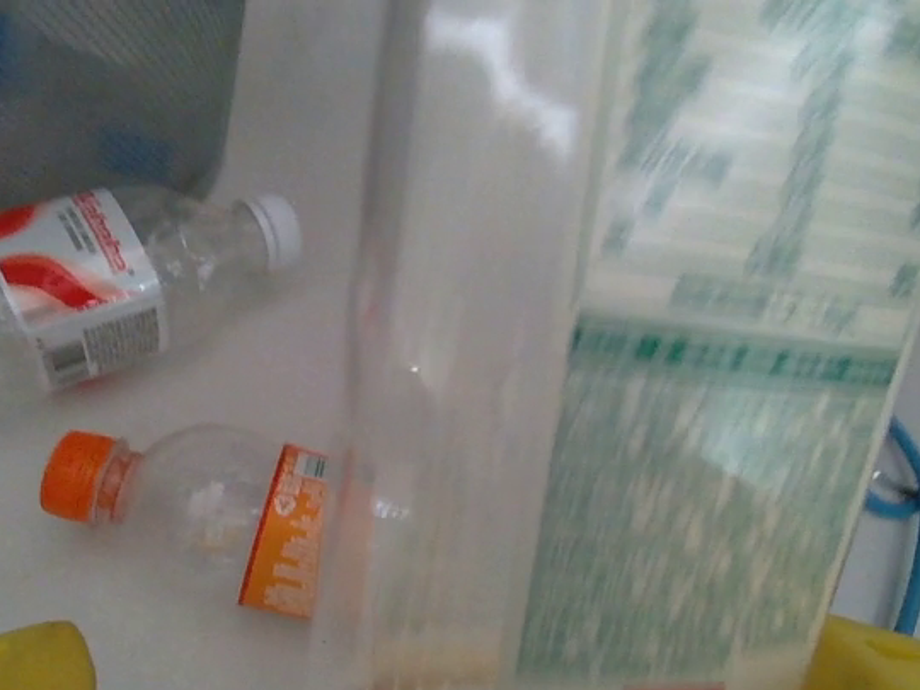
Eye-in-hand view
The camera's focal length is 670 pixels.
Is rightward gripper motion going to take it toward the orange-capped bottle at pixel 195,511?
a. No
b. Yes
a
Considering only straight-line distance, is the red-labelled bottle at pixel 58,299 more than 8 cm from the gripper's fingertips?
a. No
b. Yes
b
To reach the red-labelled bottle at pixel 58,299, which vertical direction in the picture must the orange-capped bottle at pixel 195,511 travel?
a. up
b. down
a
